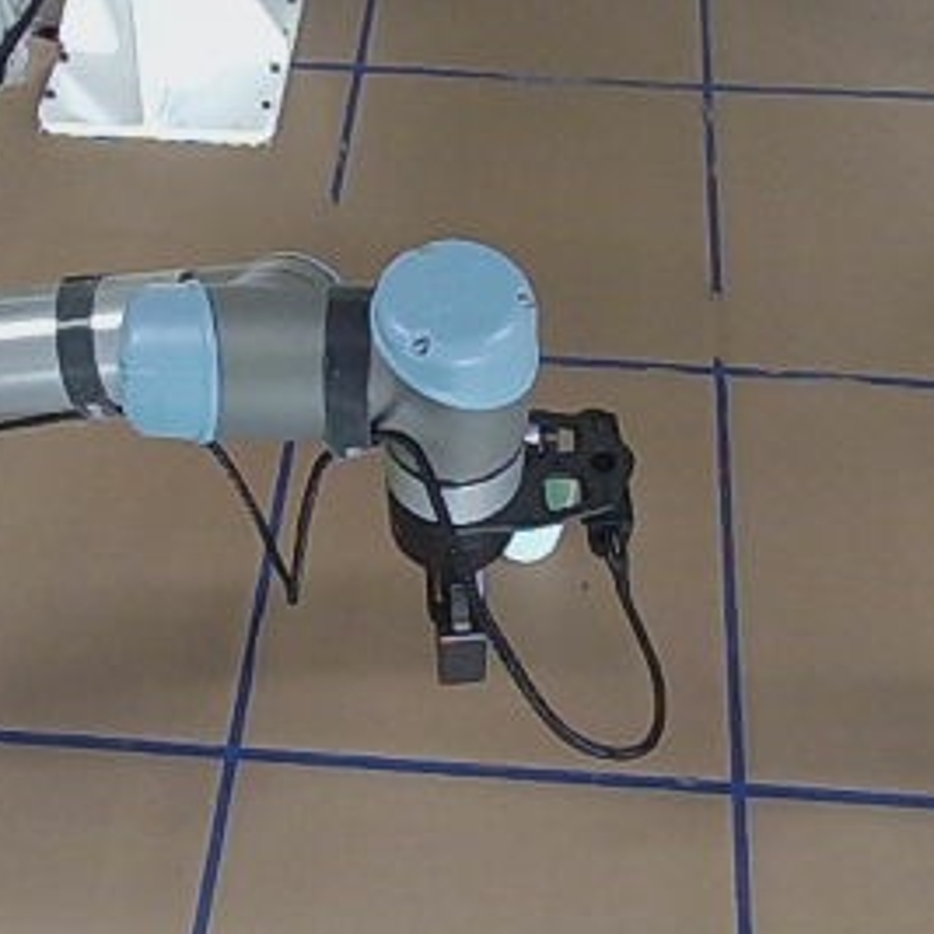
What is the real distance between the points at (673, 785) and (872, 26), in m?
0.96
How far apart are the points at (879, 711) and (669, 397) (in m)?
0.34
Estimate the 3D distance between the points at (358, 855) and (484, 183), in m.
0.71
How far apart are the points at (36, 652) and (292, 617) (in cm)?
21.2
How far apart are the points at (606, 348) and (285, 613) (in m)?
0.41
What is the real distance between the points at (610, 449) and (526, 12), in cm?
96.5
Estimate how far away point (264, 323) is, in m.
0.59
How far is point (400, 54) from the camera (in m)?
1.50
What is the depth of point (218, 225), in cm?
134.6
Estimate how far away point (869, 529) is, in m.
1.14
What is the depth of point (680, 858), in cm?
97.9
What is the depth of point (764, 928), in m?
0.95
